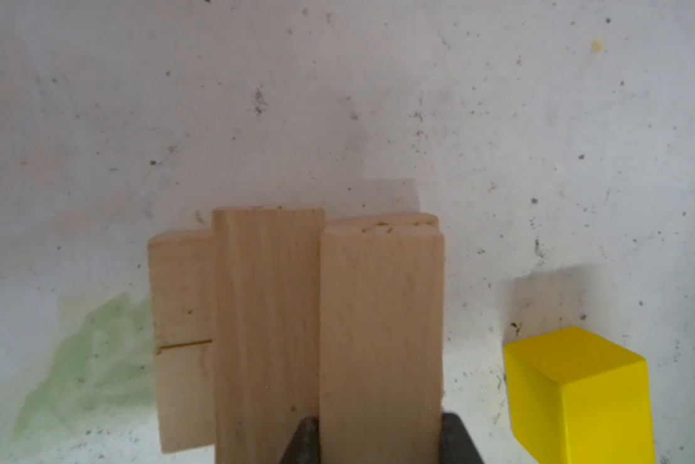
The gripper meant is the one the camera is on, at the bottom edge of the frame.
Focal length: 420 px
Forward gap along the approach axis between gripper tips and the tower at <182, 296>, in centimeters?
about 2.2 cm

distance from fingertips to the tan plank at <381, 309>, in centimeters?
about 3.3 cm

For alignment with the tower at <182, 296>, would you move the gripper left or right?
left

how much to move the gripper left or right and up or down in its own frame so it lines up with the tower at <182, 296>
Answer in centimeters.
left: 4.8 cm; up: 2.2 cm

